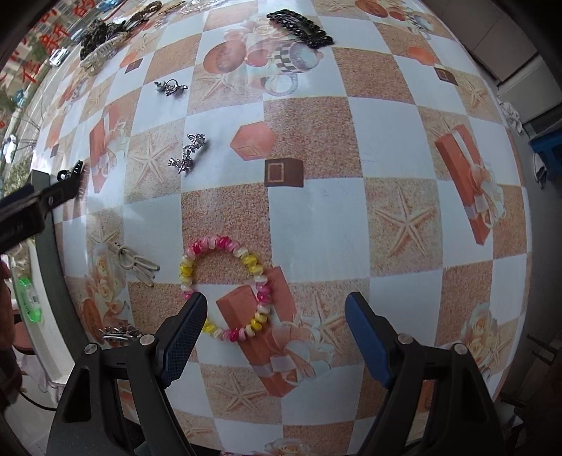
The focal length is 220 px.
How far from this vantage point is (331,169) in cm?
13.4

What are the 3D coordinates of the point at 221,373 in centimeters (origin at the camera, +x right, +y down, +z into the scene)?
(-4.3, 10.5, 14.3)

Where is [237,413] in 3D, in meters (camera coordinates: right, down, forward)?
(-0.033, 0.151, 0.141)

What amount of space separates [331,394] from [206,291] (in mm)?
125

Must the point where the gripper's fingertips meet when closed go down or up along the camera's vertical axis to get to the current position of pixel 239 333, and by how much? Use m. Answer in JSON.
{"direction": "down", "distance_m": 0.027}

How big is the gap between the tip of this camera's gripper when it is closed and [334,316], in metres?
0.042

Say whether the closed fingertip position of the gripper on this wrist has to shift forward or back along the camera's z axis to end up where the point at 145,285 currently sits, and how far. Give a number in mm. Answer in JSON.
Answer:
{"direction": "forward", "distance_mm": 21}

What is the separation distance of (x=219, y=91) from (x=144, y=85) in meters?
0.100

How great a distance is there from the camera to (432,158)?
12.4 cm

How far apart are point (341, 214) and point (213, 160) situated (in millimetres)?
96

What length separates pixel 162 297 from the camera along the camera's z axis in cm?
14.8

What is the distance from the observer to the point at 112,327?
0.511 ft

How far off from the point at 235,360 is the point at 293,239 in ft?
0.326

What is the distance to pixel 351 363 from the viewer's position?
13.2 centimetres

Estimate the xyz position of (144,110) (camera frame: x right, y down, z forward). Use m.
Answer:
(-0.124, -0.124, 0.151)

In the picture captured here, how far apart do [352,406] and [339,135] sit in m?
0.211

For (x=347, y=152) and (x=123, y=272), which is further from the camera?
(x=123, y=272)

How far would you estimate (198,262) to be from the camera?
0.472 ft

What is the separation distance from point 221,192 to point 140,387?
0.408 ft

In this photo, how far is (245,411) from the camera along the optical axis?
0.141m

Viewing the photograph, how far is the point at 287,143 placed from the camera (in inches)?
5.39

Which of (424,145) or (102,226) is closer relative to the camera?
(424,145)

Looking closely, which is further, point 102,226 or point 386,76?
point 102,226

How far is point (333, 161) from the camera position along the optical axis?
13.4 cm

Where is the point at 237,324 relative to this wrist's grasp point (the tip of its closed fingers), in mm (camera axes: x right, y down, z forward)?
(-27, 23, 12)
